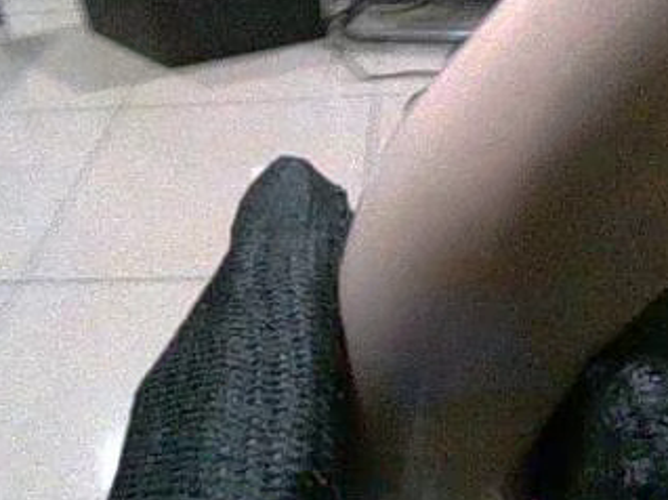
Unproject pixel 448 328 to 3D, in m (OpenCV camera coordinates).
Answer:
(0.008, 0.006, 0.065)

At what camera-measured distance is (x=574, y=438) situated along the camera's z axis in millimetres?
65

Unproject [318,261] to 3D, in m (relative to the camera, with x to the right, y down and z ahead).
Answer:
(-0.001, 0.001, 0.077)

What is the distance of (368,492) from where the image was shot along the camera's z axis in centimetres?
7.7

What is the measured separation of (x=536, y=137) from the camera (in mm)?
58

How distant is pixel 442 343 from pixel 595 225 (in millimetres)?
15

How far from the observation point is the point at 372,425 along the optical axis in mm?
71

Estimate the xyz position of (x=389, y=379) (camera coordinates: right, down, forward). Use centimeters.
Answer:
(0.4, 1.0, 6.9)

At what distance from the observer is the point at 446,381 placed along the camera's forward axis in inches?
2.65

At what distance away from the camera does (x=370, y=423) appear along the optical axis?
0.071 meters

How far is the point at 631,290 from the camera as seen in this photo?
0.207ft

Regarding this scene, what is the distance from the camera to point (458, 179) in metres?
0.062

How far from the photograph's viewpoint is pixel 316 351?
2.61 inches
